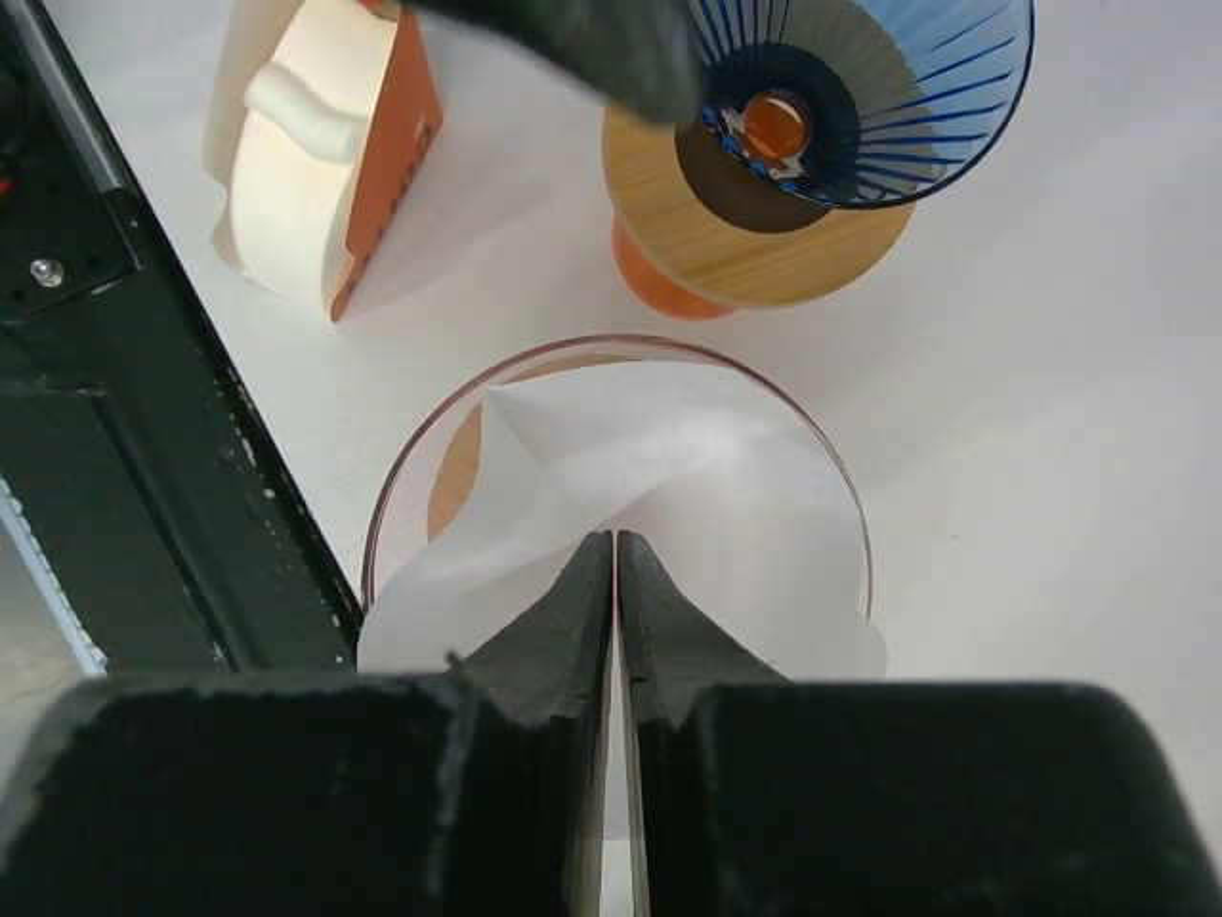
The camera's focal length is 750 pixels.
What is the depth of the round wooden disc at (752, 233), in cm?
27.4
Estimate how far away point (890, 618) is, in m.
0.426
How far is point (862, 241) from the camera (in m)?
0.273
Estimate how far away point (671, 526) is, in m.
0.182
